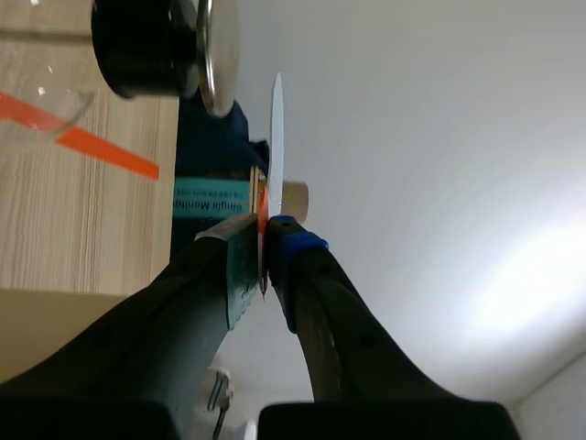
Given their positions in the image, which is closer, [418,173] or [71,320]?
[71,320]

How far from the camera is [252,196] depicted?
0.63 m

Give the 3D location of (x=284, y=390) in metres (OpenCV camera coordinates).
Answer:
(-0.095, 1.128, 2.324)

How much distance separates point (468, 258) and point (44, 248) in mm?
1358

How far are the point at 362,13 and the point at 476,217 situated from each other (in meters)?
0.75

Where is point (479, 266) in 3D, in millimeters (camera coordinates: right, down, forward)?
(688, 185, 1358)

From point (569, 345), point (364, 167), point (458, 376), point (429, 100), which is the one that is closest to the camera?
point (429, 100)

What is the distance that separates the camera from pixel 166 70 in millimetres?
120

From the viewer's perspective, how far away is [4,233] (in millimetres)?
220

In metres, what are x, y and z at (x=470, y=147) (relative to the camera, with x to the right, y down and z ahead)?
(0.487, -0.201, 1.011)

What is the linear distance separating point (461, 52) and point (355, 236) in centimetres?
66.0

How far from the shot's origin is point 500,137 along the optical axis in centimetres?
98.7

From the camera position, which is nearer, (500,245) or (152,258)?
(152,258)

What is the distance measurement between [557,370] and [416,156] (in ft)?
5.60

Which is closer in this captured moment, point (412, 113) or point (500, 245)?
point (412, 113)

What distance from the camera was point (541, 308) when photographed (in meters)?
1.51

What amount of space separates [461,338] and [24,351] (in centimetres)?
192.6

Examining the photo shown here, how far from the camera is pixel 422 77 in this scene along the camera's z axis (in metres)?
0.89

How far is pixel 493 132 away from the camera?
3.207 feet

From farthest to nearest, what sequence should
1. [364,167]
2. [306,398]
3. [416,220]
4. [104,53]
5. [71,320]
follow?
1. [306,398]
2. [416,220]
3. [364,167]
4. [71,320]
5. [104,53]

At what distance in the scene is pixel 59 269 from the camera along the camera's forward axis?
0.28 m

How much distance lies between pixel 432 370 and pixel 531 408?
0.68m

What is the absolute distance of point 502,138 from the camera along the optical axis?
0.99 m
